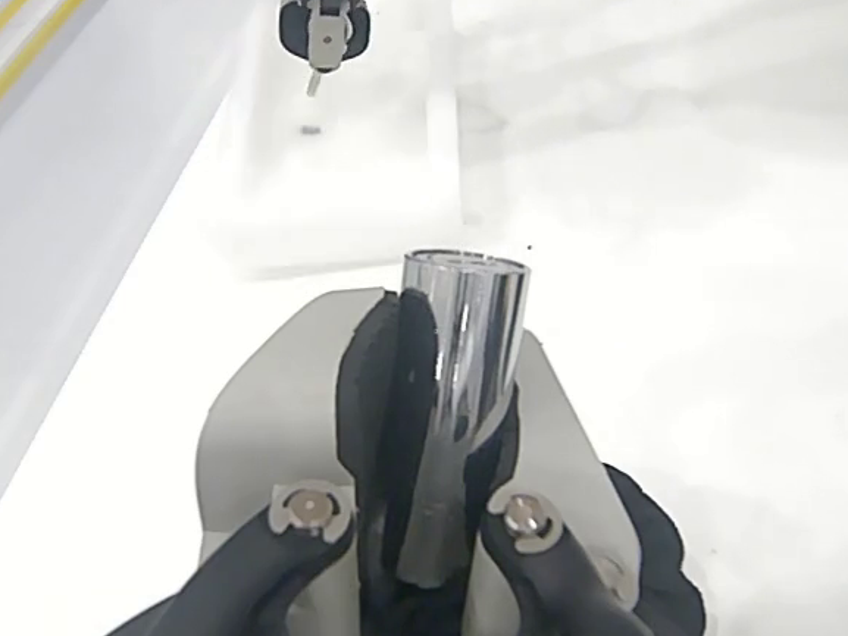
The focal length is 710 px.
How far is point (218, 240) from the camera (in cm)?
44.6
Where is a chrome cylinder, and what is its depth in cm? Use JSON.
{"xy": [462, 306], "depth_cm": 9.9}
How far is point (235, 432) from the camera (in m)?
0.10
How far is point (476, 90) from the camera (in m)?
0.53
